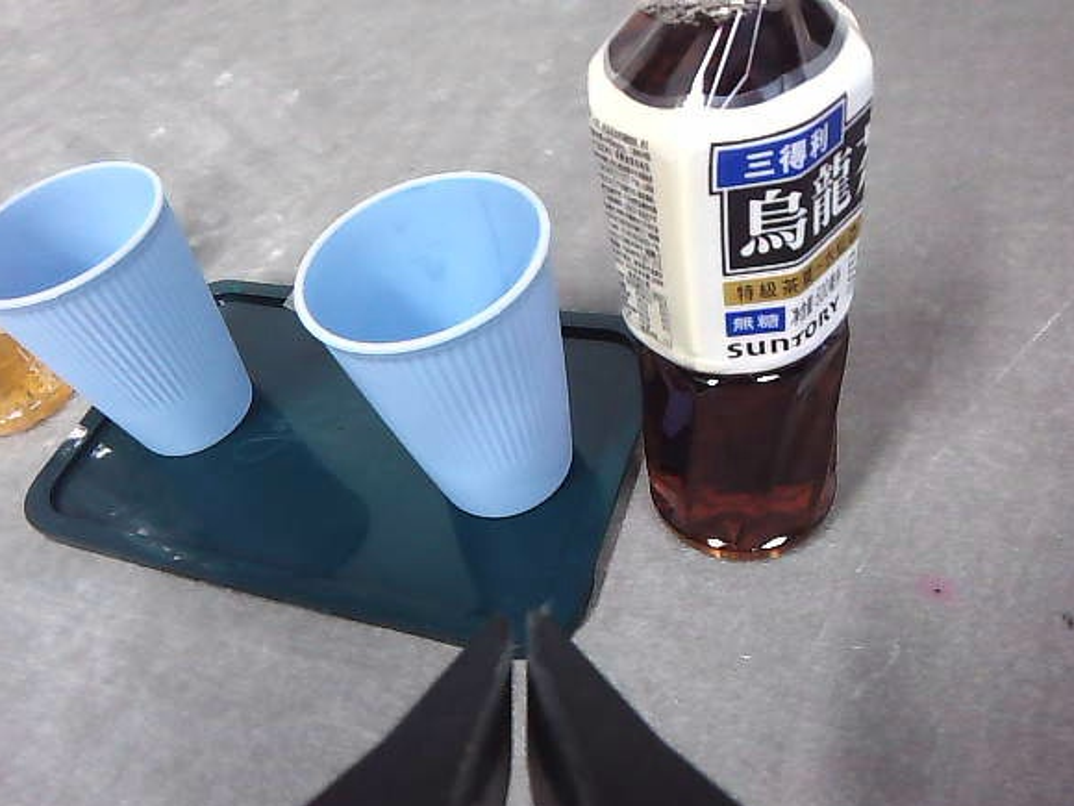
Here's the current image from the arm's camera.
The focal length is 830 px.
> In this image, is the blue cup seen at (149,356) narrower than 2 inches?
no
> which one closer to camera, the dark tea bottle or the blue cup seen at (149,356)?
the dark tea bottle
> How far from the camera would you say the tray is? Roughly is fine.
approx. 13 inches
